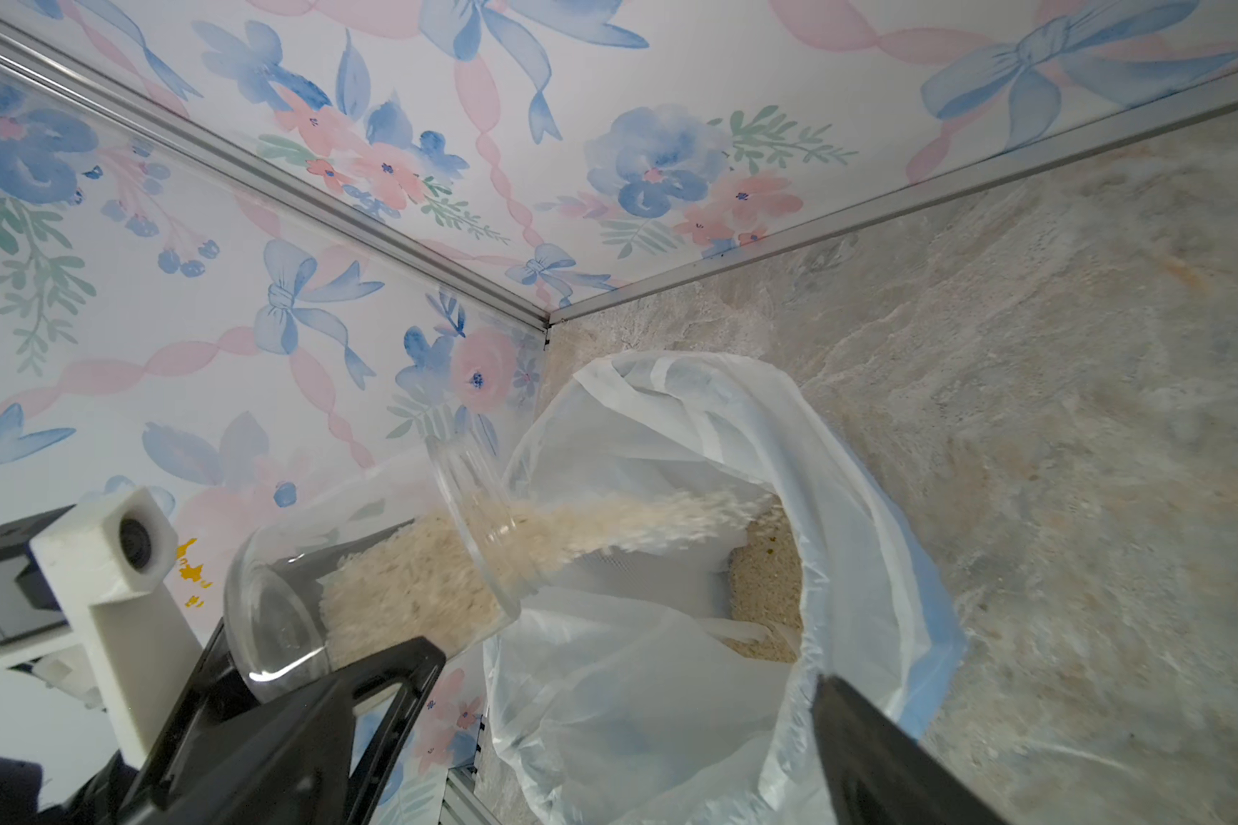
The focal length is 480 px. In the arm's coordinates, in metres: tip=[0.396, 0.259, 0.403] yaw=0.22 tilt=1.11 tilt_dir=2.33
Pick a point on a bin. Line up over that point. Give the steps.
Bin: pixel (847, 475)
Where the gripper would land: (984, 670)
Gap right in the picture ≈ 0.007 m (as if seen from straight overhead; perspective puts the point's pixel left of the landing spot)
Gap up in the picture ≈ 0.079 m
Picture right, in the arm's axes = (cos(yaw), sin(yaw)) = (cos(0.22), sin(0.22)) = (0.976, 0.218)
Picture up, in the arm's axes = (-sin(yaw), cos(yaw)) = (-0.218, 0.976)
Move = gap right × picture right + gap up × picture up = 0.007 × (0.976, 0.218) + 0.079 × (-0.218, 0.976) = (-0.010, 0.079) m
New position = tip + move = (0.396, 0.259) + (-0.010, 0.079) = (0.386, 0.338) m
Distance to move = √((-0.010)² + 0.079²) = 0.080 m
Already lined up (within 0.02 m)? 0.080 ≥ 0.02, so no
